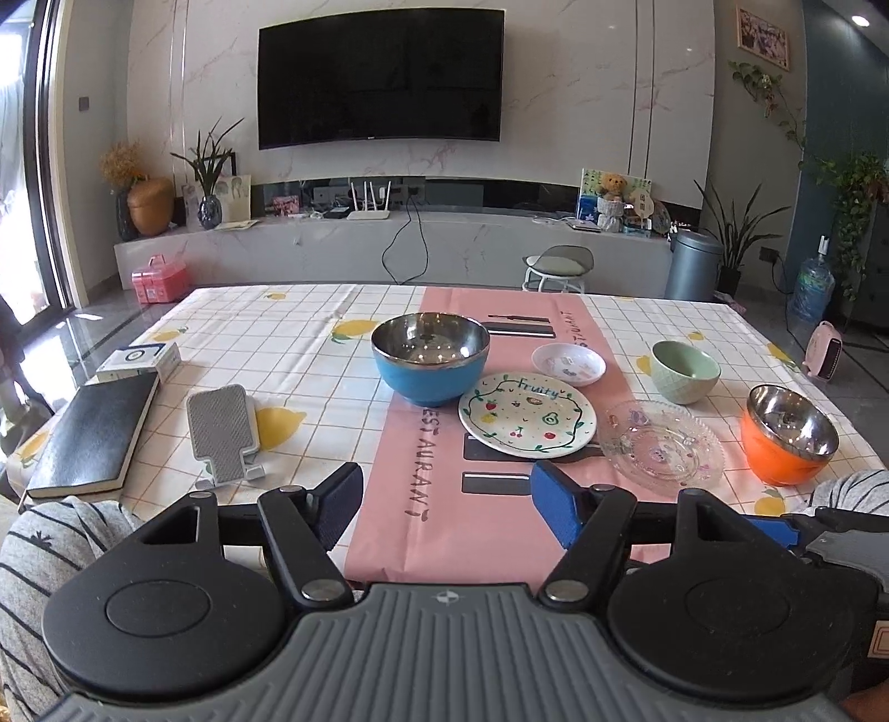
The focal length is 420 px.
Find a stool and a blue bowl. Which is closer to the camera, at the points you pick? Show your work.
Stool: at (563, 264), depth ~ 159.3 cm
Blue bowl: at (433, 344), depth ~ 48.6 cm
Depths: 48.6 < 159.3
Answer: blue bowl
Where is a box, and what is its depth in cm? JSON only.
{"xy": [149, 357], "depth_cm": 47.3}
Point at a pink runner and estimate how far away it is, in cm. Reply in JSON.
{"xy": [421, 527], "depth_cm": 31.9}
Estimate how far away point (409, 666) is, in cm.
4.4
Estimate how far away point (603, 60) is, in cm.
154.1
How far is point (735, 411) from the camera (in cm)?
45.9
